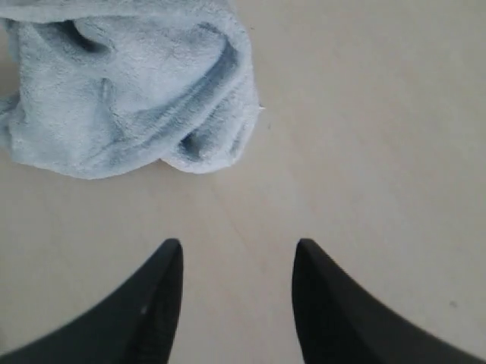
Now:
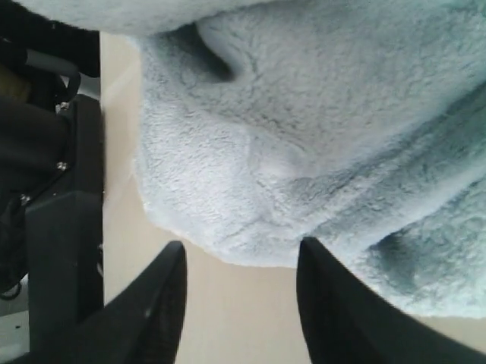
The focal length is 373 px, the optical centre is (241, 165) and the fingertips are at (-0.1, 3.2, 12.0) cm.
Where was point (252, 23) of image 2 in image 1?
[109, 24]
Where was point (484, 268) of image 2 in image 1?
[223, 141]
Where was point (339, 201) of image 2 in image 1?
[161, 121]
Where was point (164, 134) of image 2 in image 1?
[42, 84]
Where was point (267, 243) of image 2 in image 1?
[120, 155]
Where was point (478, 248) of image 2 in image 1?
[221, 133]
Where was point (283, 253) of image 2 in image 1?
[133, 156]
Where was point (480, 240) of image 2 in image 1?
[221, 129]
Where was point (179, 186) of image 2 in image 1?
[54, 123]
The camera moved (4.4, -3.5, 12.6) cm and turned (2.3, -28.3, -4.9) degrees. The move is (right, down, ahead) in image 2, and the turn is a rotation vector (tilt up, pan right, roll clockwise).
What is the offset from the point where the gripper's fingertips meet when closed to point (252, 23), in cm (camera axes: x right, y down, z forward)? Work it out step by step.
Match in image 1: (109, 24)
Lens distortion: small
Without the rotation = (109, 24) rotated by (-2.3, 28.3, 4.9) degrees = (310, 44)
Parallax in x = 310 - 252 = 58 px
Pixels from centre = 310 - 241 = 69 px
Depth = (focal length × move right - pixels from centre × move ahead) / parallax = (373 × 4.4 - 69 × 12.6) / 58 = (1641.2 - 869.4) / 58 = 771.8 / 58 = 13.3 cm
Right of the camera = (x - centre x) × depth / focal length = (252 - 241) × 13.3 / 373 = 0.4 cm
Down from the camera = (y - centre y) × depth / focal length = (23 - 165) × 13.3 / 373 = -5.1 cm
Offset = (right, down, depth) - fingertips = (0.4, -5.1, 13.3) - (-0.1, 3.2, 12.0) = (0.5, -8.3, 1.3) cm
Between the fingers? no
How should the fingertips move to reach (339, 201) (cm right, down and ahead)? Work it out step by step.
Match in image 1: (161, 121)
Lens distortion: small
Without the rotation = (161, 121) rotated by (-2.3, 28.3, 4.9) degrees = (353, 137)
Parallax in y = 137 - 201 = -64 px
Pixels from centre = 137 - 165 = -28 px
Depth = (focal length × move down - pixels from centre × move ahead) / parallax = (373 × (-3.5) - (-28) × 12.6) / (-64) = (-1305.5 - (-352.8)) / (-64) = -952.7 / (-64) = 14.9 cm
Right of the camera = (x - centre x) × depth / focal length = (339 - 241) × 14.9 / 373 = 3.9 cm
Down from the camera = (y - centre y) × depth / focal length = (201 - 165) × 14.9 / 373 = 1.4 cm
Offset = (right, down, depth) - fingertips = (3.9, 1.4, 14.9) - (-0.1, 3.2, 12.0) = (4.0, -1.8, 2.9) cm
Between the fingers? no
